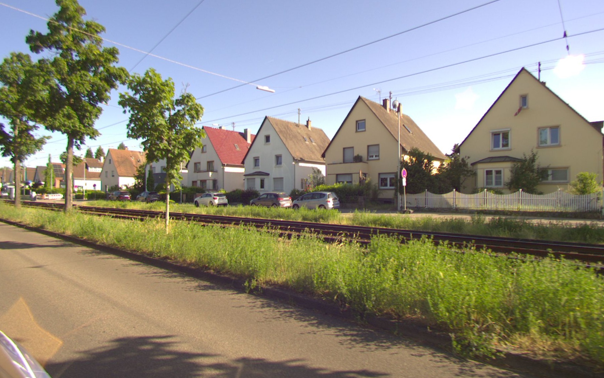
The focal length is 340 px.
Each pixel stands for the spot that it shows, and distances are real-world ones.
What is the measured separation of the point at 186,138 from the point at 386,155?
1013 inches

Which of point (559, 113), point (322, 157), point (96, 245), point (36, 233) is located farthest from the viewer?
point (322, 157)

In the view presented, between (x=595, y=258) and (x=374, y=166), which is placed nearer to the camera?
(x=595, y=258)

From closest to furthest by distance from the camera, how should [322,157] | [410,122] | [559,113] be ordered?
1. [559,113]
2. [410,122]
3. [322,157]

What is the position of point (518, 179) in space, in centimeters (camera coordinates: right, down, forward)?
(1480, -62, 2385)

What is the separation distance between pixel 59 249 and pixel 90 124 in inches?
298

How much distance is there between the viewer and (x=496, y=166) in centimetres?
2554

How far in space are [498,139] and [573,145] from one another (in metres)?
6.90

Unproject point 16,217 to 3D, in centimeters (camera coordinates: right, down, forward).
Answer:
(-1564, 153, 1855)

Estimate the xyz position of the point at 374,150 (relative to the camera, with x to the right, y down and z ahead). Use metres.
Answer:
(7.04, -3.65, 33.61)

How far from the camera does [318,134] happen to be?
50.9 meters

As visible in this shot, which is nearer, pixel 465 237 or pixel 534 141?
pixel 465 237

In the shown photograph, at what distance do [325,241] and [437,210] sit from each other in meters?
15.7

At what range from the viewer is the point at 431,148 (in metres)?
40.0

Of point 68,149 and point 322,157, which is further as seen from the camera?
point 322,157

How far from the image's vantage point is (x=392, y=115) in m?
39.2

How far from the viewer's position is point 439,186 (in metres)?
25.6

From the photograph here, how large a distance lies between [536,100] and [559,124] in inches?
89.6

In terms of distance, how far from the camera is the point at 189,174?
54313mm

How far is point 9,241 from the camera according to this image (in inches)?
442

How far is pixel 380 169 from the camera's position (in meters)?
32.9

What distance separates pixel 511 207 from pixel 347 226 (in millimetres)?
11944

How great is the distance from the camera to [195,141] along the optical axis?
9.33 metres
